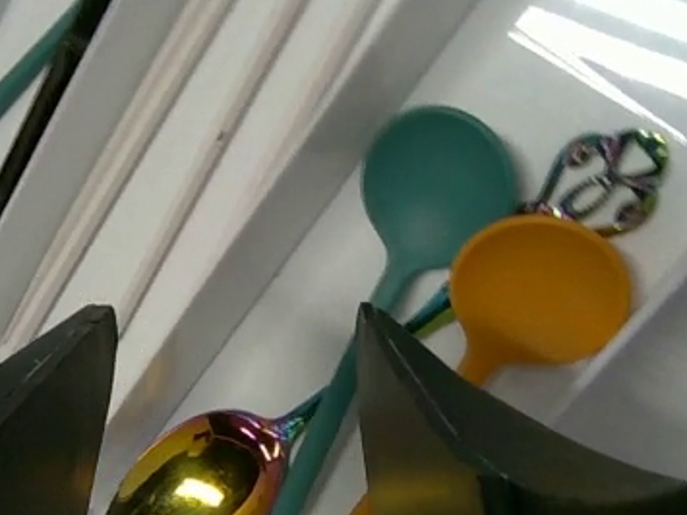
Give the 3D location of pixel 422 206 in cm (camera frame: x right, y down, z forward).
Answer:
(2.1, -1.4, 20.6)

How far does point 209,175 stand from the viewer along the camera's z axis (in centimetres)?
24.6

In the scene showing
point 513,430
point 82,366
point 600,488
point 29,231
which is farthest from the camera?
point 29,231

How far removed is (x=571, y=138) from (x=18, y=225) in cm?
18.5

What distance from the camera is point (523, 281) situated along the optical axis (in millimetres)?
190

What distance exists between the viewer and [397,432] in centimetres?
11.1

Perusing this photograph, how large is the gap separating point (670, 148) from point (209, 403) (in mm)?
159

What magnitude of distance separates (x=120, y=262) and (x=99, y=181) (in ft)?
0.10

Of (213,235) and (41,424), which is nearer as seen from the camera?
(41,424)

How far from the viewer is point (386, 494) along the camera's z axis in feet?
0.40

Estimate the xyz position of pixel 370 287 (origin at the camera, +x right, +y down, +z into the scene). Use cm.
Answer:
(0.7, 0.9, 22.4)

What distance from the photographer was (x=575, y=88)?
0.19 m

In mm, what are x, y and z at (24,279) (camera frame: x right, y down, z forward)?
(-123, 9, 281)

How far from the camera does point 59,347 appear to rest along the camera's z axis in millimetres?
115

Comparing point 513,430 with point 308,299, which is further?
point 308,299

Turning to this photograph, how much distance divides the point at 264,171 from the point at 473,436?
0.16 meters

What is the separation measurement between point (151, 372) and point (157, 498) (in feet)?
0.13

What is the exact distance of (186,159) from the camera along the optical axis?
0.25 metres

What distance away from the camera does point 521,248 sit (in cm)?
18.7

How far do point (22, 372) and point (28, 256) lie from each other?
0.612 ft

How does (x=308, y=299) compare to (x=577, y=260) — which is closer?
(x=577, y=260)

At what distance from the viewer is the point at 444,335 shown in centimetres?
21.5

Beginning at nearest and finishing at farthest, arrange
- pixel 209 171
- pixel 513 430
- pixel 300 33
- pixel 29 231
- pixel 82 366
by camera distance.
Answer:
pixel 513 430, pixel 82 366, pixel 300 33, pixel 209 171, pixel 29 231
